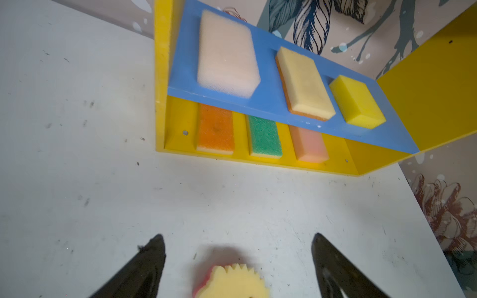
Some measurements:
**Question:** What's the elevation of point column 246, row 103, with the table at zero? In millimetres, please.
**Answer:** ~143 mm.

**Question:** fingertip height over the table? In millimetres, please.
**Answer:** ~184 mm.

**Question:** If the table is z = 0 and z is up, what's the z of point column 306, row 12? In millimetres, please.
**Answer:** ~169 mm.

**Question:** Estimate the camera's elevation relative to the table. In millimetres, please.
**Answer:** ~283 mm.

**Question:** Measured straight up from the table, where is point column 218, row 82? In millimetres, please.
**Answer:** ~156 mm.

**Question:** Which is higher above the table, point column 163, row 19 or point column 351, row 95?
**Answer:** Point column 163, row 19.

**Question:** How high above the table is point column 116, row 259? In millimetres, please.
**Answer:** ~0 mm.

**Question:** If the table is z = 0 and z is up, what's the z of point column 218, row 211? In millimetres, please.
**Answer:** ~0 mm.

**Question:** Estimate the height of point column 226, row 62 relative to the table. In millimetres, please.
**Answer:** ~170 mm.

